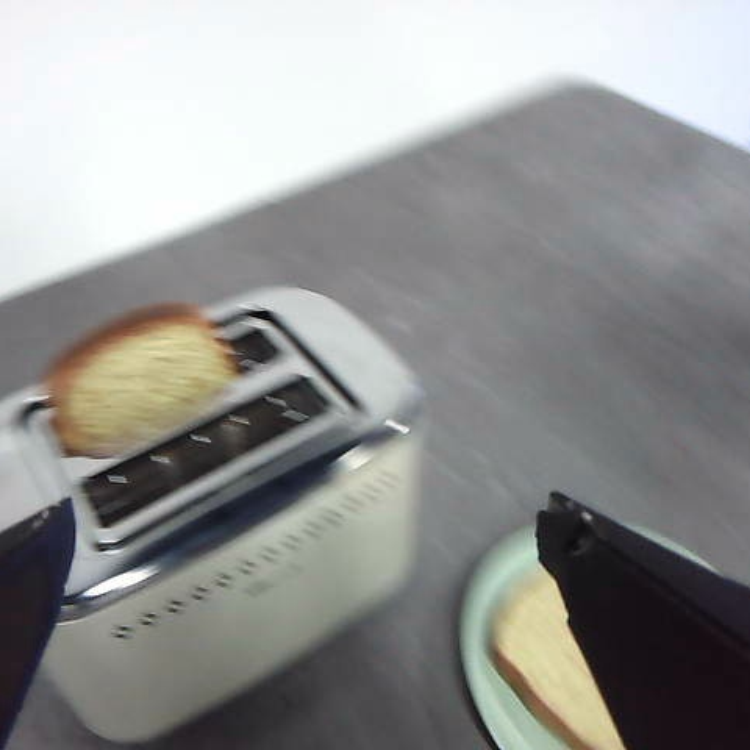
the bread located at (x=139, y=375) camera depth - 392 millimetres.
length (the bread located at (x=139, y=375)) - 100 millimetres.
gripper opening for the bread located at (x=139, y=375) - 67 millimetres.
less depth (the toaster located at (x=247, y=532) vs the mint-green plate located at (x=508, y=563)) - The toaster.
